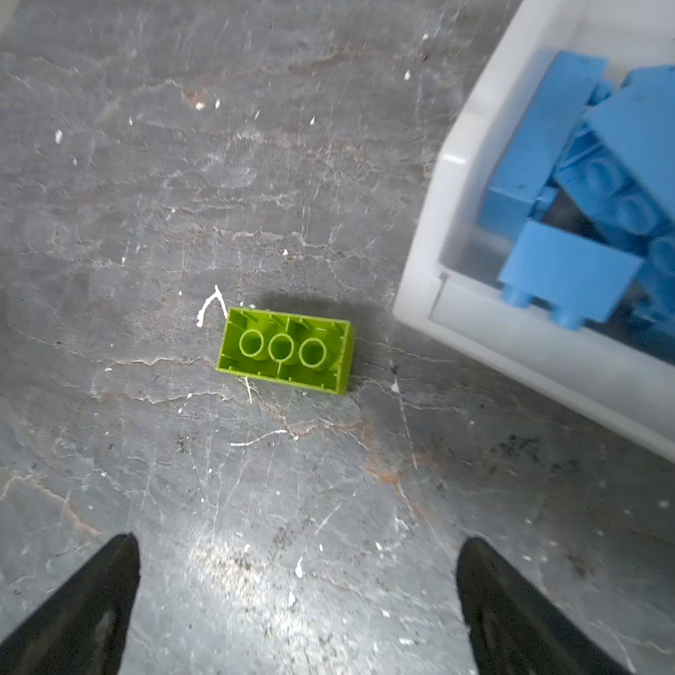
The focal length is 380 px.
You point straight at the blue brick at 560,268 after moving 8.0 cm to the right and 5.4 cm up.
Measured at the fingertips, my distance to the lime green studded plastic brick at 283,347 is 10.2 cm.
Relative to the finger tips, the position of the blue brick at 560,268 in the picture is higher.
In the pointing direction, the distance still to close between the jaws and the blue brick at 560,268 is 4.8 cm.
